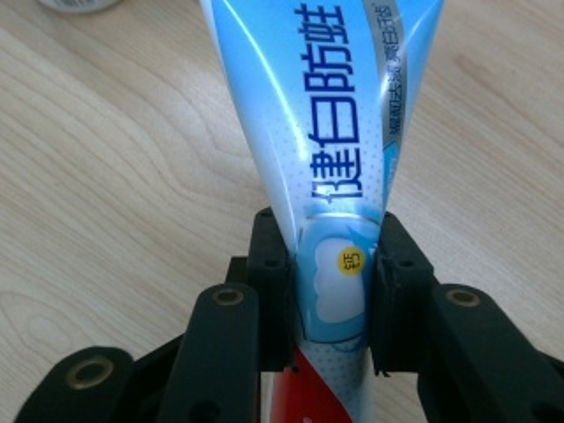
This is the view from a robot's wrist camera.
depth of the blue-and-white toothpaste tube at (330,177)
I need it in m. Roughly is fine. I'd estimate 0.08 metres.
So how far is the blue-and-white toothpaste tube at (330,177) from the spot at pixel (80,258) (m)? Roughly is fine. That's roughly 0.16 metres.
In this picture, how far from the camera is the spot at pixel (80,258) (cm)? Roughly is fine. 19 centimetres.
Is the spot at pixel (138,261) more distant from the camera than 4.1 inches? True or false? True.
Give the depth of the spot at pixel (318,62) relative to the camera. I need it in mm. 77 millimetres from the camera.
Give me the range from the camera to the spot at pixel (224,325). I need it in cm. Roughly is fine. Around 6 centimetres.
